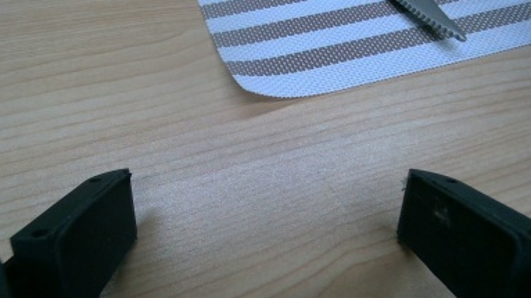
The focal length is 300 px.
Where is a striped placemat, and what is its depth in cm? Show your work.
Pixel: (302, 47)
Edge pixels: (218, 48), (513, 48)
Apparent size = 513 - 218 = 295 px
True size ~ 13.9 cm
Distance from the camera = focal length * true size / apparent size = 300 * 13.9 / 295 = 14.1 cm
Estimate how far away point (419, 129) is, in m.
0.119
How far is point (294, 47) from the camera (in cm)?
13.7
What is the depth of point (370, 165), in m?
0.111
